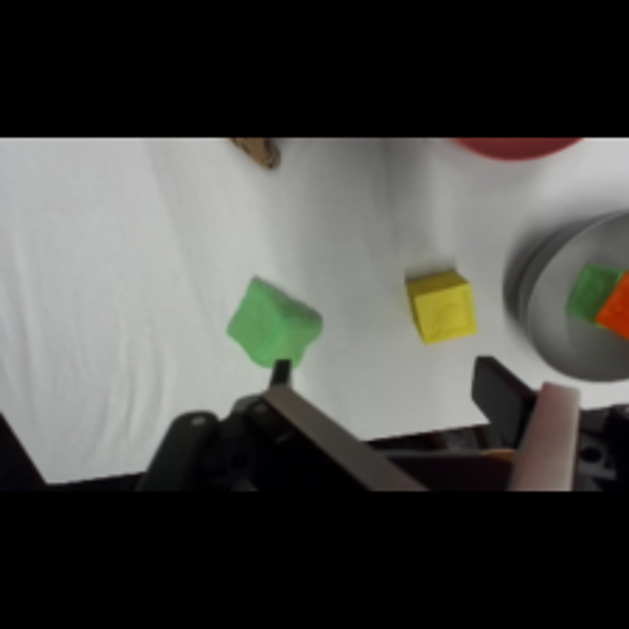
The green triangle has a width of eighty-eight millimetres.
